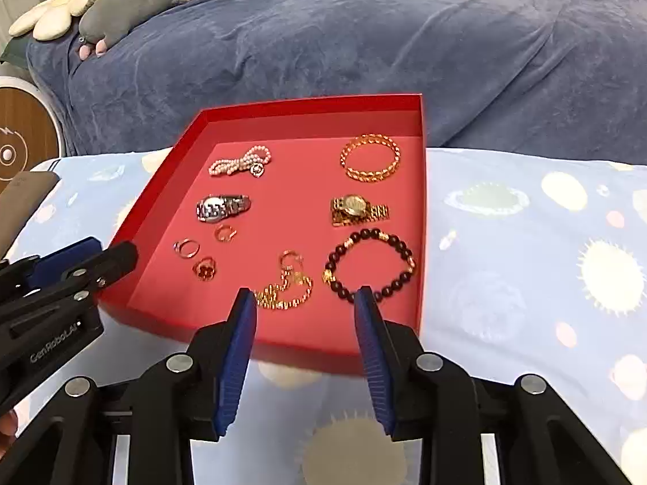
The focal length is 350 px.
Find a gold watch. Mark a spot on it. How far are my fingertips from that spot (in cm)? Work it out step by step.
Where the fingertips would meet: pixel (307, 301), depth: about 12.9 cm
Gold watch: pixel (349, 211), depth: about 27.1 cm
Forward = object depth - fingertip depth = 27.1 - 12.9 = 14.2 cm
Right of the fingertips: about 3.4 cm
Down from the fingertips: about -3.1 cm
Distance = sqrt(forward^2 + right^2 + down^2) = sqrt(14.2^2 + 3.4^2 + (-3.1)^2) = 14.9 cm
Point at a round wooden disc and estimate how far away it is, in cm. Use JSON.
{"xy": [6, 133], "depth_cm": 81.9}
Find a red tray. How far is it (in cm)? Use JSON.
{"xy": [161, 298], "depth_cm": 27.3}
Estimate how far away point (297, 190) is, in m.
0.325
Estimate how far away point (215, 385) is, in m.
0.072
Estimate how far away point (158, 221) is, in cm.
31.8
